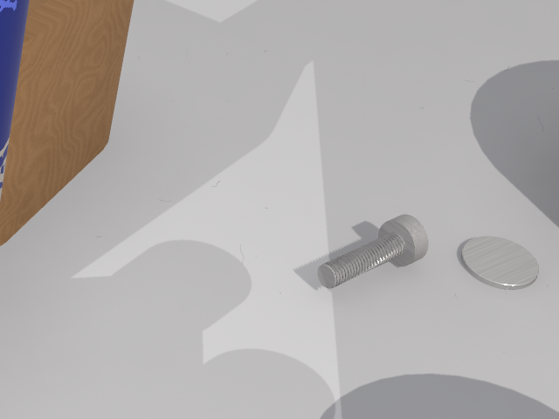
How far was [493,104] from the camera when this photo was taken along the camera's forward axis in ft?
2.277

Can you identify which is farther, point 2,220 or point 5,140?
point 2,220

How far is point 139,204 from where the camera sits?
601 mm

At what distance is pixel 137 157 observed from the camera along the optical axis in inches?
24.47

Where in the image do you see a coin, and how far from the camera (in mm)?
(500, 263), 611 mm

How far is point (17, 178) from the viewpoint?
56.0 centimetres

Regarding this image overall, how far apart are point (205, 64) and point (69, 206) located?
0.105 meters

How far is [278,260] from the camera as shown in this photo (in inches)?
23.31

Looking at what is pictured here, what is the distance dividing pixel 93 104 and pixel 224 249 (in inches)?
2.39

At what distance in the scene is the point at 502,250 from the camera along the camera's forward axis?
2.025 ft

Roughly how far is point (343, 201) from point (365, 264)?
0.046 m

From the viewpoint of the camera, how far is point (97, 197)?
1.967 ft

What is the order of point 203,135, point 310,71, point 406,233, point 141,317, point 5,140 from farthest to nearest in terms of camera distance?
point 310,71, point 203,135, point 406,233, point 141,317, point 5,140

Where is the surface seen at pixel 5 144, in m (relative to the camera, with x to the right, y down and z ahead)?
(-0.071, -0.017, 0.499)

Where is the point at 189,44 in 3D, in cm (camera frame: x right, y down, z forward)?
(-3.2, -5.9, 68.5)

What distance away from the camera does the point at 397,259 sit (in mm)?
600

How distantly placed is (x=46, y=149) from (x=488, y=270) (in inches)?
5.70

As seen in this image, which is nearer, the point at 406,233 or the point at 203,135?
the point at 406,233
